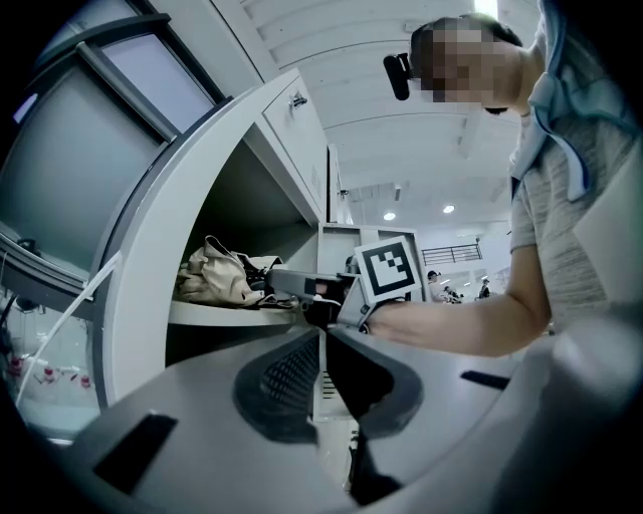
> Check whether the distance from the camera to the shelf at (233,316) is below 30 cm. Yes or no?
yes
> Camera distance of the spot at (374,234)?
35.6 cm
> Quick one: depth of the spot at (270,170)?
21.5 cm
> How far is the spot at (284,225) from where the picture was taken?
41.0 cm
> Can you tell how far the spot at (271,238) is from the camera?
41.3 cm
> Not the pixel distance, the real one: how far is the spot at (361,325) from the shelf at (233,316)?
15.8 cm
